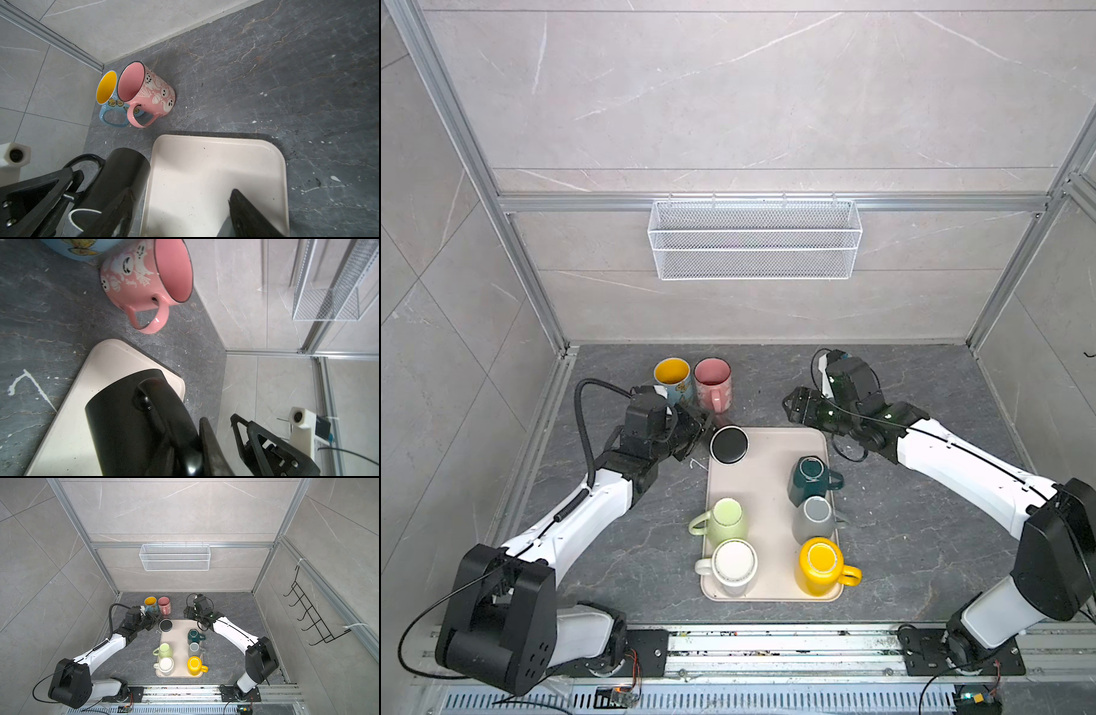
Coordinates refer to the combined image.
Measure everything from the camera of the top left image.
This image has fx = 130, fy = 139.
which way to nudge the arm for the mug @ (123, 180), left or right Hmm, left.
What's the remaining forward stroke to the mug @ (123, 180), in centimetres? About 7.2 centimetres.
